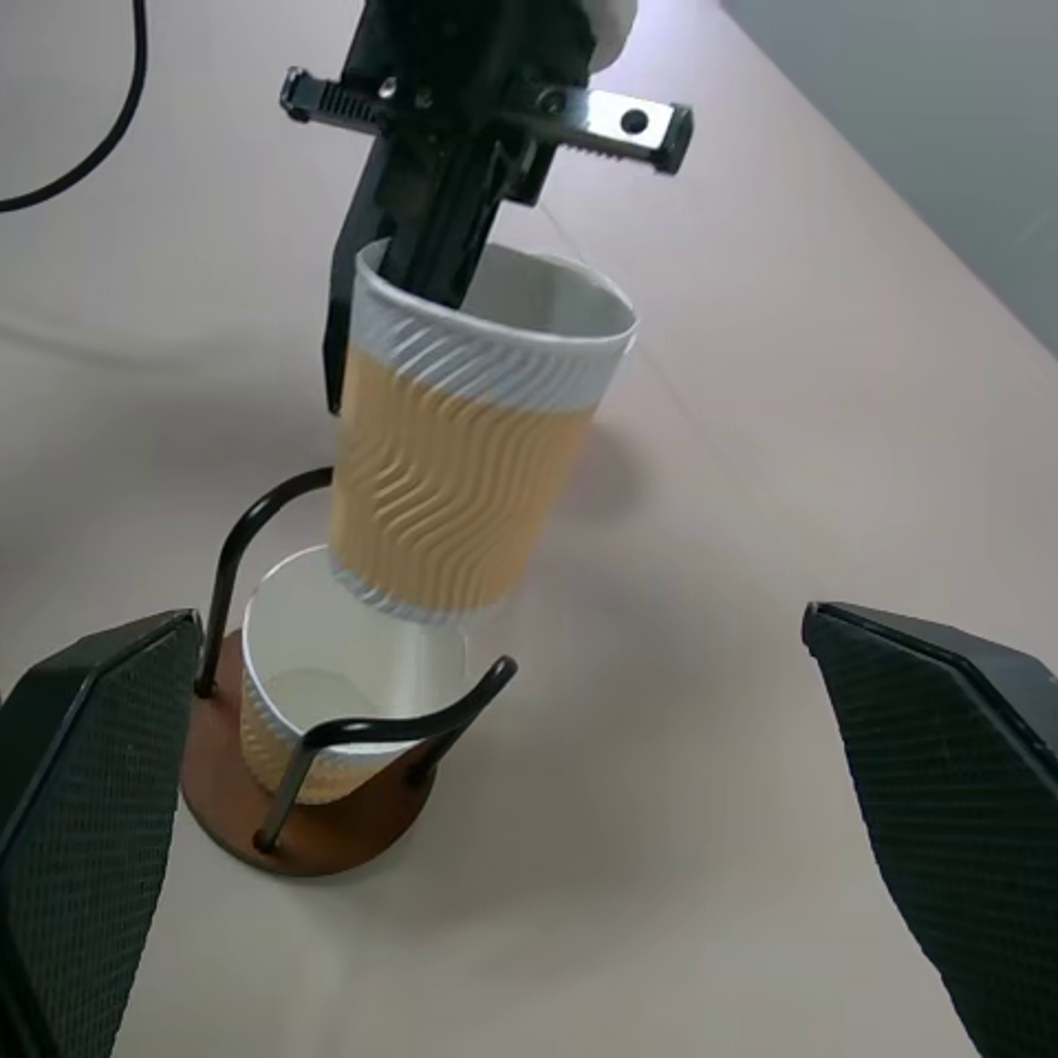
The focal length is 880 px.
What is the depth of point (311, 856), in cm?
32.6
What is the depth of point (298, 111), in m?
0.23
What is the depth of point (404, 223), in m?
0.22
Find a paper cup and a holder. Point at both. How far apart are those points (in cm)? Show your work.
Paper cup: pixel (472, 402), depth ≈ 19.8 cm
Holder: pixel (281, 836), depth ≈ 32.5 cm
Difference across the image ≈ 15.6 cm
Depth difference = 32.5 - 19.8 = 12.7 cm
Total distance = √(difference across the image² + depth difference²) = √(15.6² + 12.7²) = 20.1 cm
